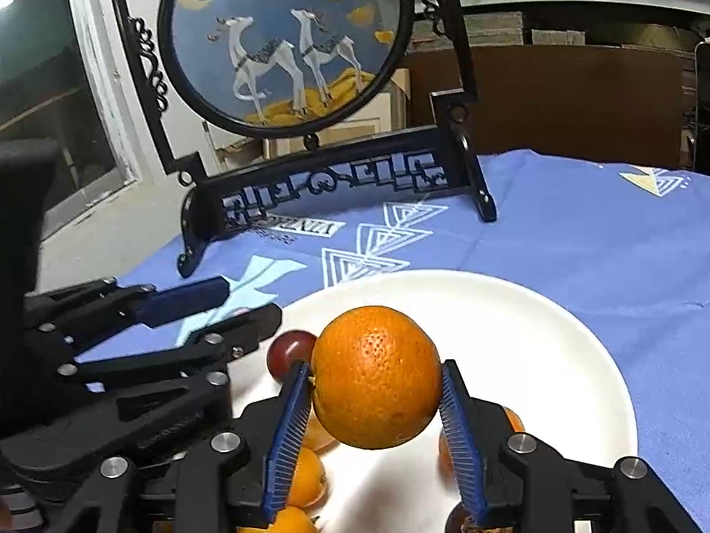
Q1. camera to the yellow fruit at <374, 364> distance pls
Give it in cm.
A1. 11.1 cm

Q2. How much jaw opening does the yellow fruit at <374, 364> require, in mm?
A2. 40 mm

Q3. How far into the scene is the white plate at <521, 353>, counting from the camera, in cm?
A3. 23.4 cm

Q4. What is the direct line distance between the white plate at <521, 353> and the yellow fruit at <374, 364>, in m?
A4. 0.157 m

